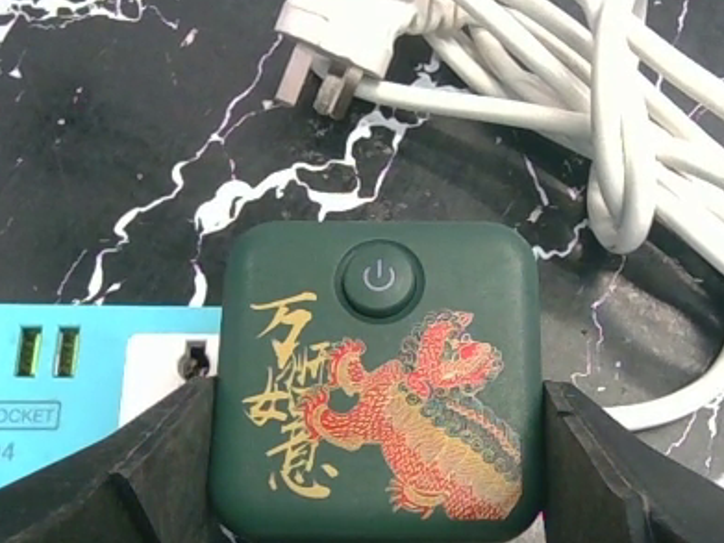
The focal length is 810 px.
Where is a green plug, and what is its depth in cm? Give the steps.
Position in the image: (373, 382)
Opposite edges: (217, 383), (543, 383)
Apparent size = 543 - 217 = 326 px
Real size ~ 5.5 cm
Distance = focal length * real size / apparent size = 810 * 5.5 / 326 = 13.7 cm
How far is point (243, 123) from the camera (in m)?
0.256
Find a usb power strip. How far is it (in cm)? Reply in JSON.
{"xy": [6, 399], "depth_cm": 19.4}
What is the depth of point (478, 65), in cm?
25.3
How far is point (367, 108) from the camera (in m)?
0.259
